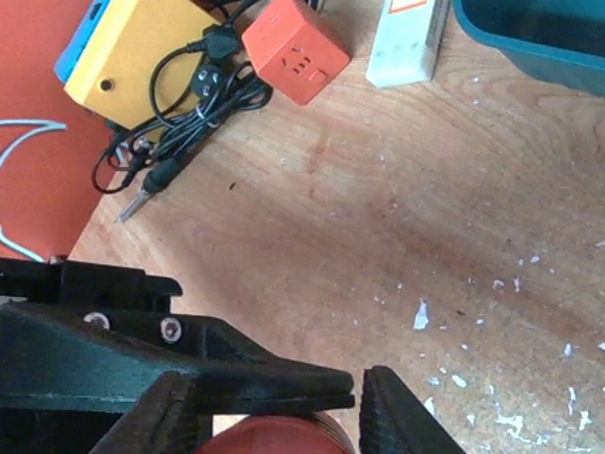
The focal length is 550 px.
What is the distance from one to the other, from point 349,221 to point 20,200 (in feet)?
1.61

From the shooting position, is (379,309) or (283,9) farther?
(283,9)

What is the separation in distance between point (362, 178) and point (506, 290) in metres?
0.14

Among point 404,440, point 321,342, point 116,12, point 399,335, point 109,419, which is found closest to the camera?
point 404,440

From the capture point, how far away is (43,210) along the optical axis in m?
0.70

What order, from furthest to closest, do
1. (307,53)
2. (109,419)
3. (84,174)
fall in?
1. (84,174)
2. (307,53)
3. (109,419)

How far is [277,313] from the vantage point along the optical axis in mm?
414

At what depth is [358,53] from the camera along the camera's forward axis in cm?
45.2

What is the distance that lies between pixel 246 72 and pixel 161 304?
16.41 inches

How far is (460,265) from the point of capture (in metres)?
0.33

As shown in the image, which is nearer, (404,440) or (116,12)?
(404,440)

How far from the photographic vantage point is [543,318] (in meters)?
0.29

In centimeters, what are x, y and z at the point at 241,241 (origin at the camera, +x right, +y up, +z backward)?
(-5.3, -1.2, -47.2)

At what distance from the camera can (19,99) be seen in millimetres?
639

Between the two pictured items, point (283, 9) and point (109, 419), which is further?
point (283, 9)

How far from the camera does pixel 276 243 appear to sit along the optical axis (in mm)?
441

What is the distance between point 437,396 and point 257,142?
11.15 inches

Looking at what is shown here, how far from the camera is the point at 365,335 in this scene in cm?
35.6

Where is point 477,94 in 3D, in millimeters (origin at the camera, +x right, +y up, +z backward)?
(114, 87, -360)

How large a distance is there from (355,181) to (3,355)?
1.032ft

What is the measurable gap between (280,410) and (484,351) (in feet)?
0.77

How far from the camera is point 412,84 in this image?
0.40 m

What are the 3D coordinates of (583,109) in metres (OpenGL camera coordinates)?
(0.156, 0.065, -0.309)
